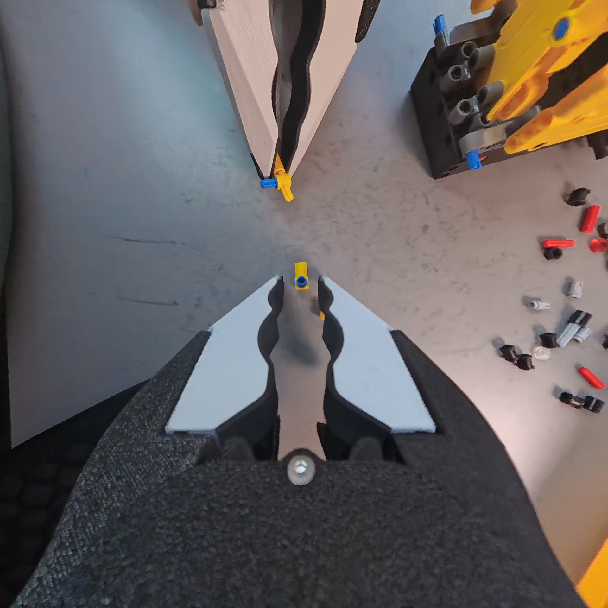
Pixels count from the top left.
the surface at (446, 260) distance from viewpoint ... 155 mm
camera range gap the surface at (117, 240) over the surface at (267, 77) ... 52 mm
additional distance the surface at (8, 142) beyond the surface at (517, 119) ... 32 mm
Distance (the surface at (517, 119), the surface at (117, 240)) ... 221 mm
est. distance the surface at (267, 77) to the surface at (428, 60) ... 87 mm
